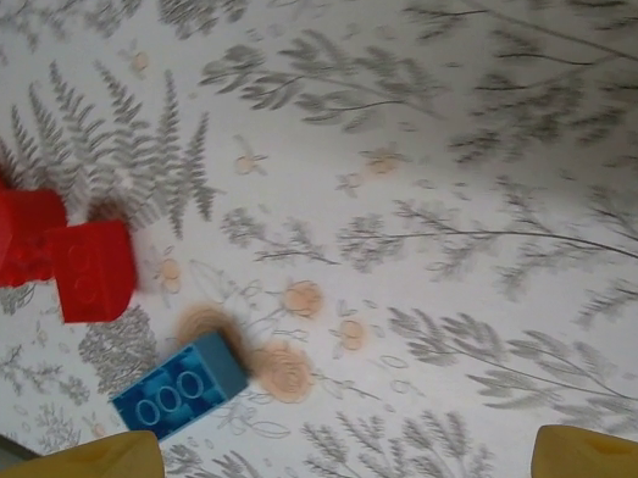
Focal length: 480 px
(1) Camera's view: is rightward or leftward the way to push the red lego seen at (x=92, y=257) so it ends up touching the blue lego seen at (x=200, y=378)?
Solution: Rightward.
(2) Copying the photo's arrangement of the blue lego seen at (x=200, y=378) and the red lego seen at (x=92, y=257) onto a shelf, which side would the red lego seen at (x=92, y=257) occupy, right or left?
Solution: Left.
